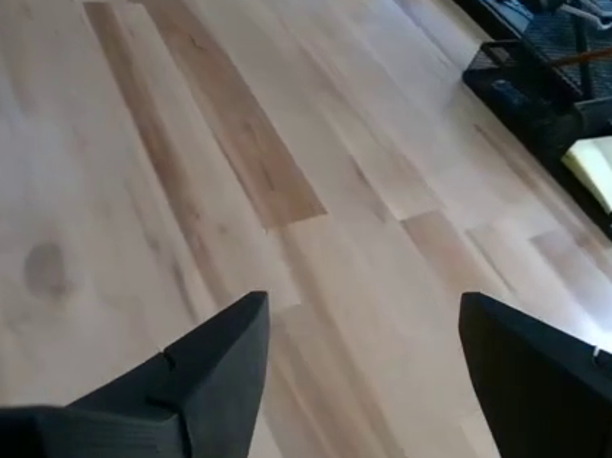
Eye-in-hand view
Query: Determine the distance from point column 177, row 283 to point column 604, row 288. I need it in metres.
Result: 0.280 m
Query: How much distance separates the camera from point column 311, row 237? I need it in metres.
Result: 0.273 m
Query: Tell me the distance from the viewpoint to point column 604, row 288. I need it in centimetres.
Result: 31.3 cm
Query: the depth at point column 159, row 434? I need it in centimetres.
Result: 5.2 cm
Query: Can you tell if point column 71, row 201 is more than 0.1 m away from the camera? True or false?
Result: true
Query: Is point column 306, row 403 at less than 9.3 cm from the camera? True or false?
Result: false
